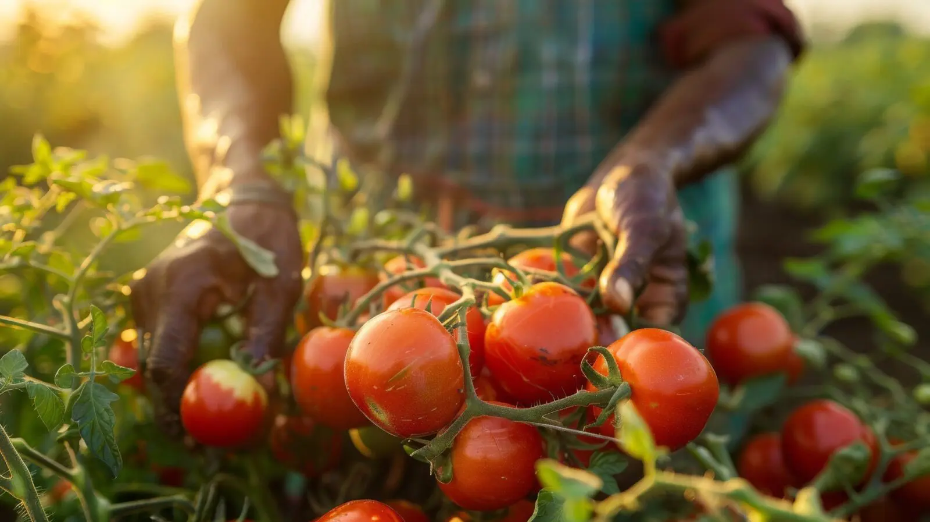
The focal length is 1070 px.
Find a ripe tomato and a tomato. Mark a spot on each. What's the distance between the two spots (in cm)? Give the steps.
Ripe tomato: pixel (406, 373), depth ≈ 57.5 cm
Tomato: pixel (664, 384), depth ≈ 58.0 cm
Gap across the image ≈ 14.0 cm
Depth gap = 58.0 - 57.5 = 0.5 cm
Distance = √(gap across the image² + depth gap²) = √(14.0² + 0.5²) = 14.0 cm
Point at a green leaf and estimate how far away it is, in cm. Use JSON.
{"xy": [97, 423], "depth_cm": 61.5}
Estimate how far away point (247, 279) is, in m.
0.78
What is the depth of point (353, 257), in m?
0.81
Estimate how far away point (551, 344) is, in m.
0.61
